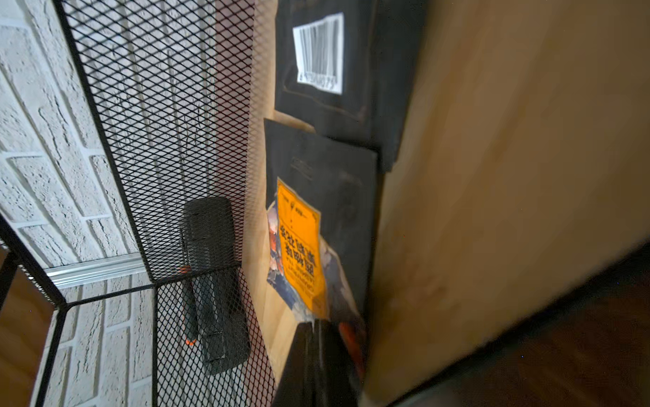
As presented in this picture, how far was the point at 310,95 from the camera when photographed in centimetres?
8.3

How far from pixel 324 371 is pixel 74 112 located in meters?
0.489

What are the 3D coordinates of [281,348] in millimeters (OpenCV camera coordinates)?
(-30, 89, 157)

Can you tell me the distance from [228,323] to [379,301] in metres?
0.331

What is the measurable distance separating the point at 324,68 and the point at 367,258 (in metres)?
0.056

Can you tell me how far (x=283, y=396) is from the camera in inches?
2.41

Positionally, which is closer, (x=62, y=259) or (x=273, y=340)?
(x=273, y=340)

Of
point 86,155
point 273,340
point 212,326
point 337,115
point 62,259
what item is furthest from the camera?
point 62,259

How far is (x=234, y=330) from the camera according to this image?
33.7cm

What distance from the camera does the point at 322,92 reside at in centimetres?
7.7

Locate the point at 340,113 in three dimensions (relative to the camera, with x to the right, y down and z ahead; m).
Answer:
(0.004, -0.025, 0.071)

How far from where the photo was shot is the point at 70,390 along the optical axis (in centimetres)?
40.4

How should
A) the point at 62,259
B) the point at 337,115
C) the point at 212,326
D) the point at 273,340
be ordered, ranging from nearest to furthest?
the point at 337,115
the point at 273,340
the point at 212,326
the point at 62,259

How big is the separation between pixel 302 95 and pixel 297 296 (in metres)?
0.085

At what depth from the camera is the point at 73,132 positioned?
1.152 ft

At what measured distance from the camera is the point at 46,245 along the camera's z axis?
445mm

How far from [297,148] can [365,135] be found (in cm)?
3.4

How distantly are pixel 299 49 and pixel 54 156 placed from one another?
502mm

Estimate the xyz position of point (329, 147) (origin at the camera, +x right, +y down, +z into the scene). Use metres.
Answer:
(0.001, -0.017, 0.075)

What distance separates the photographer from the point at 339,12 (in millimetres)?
63

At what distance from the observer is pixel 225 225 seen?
34.3 cm

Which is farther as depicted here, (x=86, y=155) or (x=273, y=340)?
(x=86, y=155)

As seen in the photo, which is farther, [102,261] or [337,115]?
[102,261]
